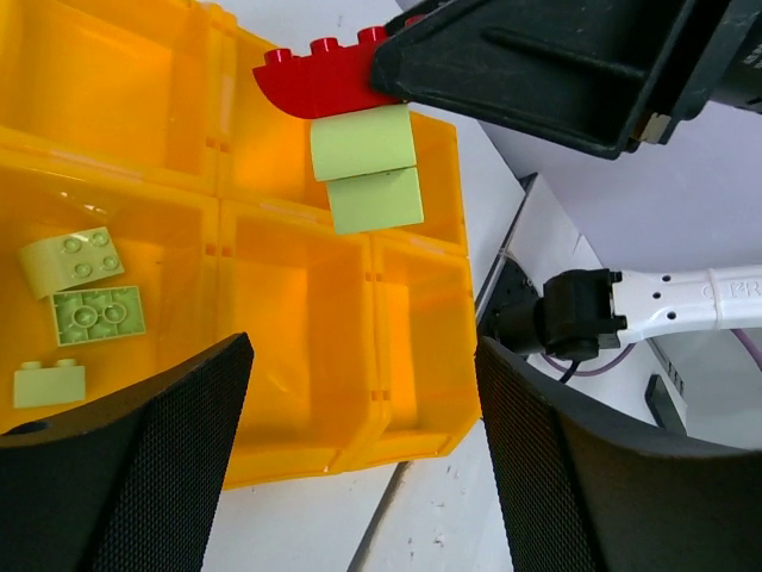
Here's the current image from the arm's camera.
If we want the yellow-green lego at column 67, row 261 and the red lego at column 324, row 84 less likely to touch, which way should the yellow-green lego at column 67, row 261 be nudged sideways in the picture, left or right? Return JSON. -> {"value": "left"}
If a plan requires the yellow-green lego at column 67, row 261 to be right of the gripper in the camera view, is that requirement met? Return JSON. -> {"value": "no"}
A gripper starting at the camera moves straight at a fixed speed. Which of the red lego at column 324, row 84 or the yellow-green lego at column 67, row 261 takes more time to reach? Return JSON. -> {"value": "the yellow-green lego"}
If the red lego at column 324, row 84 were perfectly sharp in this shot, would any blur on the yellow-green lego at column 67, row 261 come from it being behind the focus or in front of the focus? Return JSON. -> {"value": "behind the focus"}
